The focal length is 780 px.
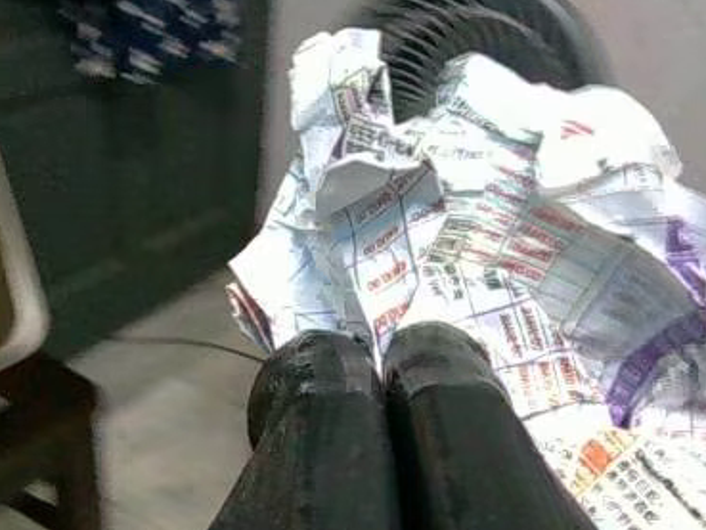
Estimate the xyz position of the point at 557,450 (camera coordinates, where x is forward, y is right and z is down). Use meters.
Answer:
(0.120, 0.031, 0.029)

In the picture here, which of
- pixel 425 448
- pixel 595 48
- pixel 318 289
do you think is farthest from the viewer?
pixel 595 48

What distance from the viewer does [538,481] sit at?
0.067 meters

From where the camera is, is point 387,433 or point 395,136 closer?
point 387,433

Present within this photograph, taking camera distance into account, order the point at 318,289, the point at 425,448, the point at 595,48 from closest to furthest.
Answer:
the point at 425,448 → the point at 318,289 → the point at 595,48

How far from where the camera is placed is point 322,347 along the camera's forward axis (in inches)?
3.67

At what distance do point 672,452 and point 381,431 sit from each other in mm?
68

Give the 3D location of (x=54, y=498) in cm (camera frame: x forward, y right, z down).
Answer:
(75.1, -29.7, 23.2)

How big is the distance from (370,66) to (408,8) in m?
0.589

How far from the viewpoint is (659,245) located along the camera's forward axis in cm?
13.4

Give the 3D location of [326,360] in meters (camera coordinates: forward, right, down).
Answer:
(0.086, -0.003, 0.011)

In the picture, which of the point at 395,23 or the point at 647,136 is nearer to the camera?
the point at 647,136

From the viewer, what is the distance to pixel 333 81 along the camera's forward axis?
4.70 inches

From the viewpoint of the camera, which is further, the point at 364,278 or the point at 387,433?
the point at 364,278

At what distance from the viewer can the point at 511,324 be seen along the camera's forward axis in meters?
0.129

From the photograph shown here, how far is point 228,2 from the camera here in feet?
4.362

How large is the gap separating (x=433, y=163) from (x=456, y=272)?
1.8 cm

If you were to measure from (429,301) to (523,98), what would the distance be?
0.137ft

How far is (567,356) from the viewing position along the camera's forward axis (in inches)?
5.18

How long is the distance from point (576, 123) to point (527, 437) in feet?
0.254

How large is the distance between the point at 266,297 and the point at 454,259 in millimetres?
32

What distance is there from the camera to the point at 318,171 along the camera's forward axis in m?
0.116

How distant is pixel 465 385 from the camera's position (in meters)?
0.079
